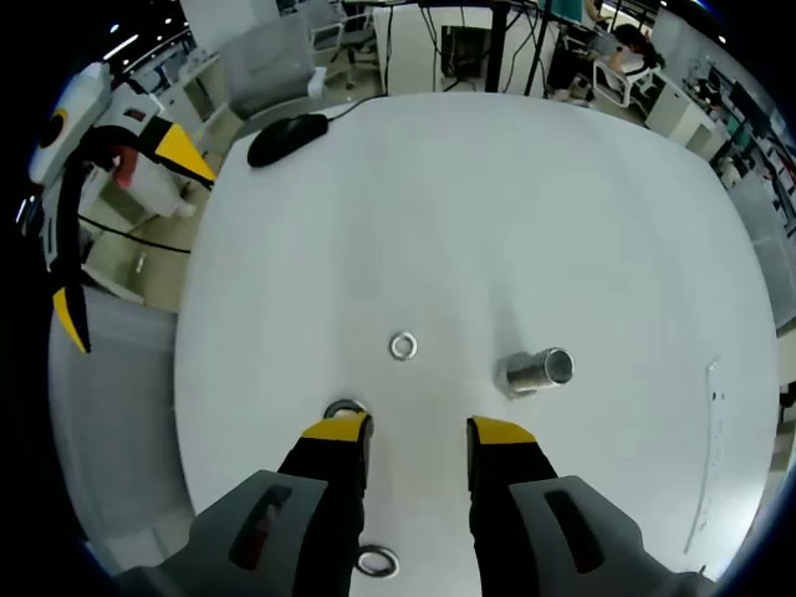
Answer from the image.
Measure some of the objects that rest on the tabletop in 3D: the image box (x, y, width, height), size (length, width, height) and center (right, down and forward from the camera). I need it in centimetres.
1. metal cylinder: [499, 348, 74, 48], [2.8, 1.8, 6.6], [7.5, 4.3, 13.1] cm

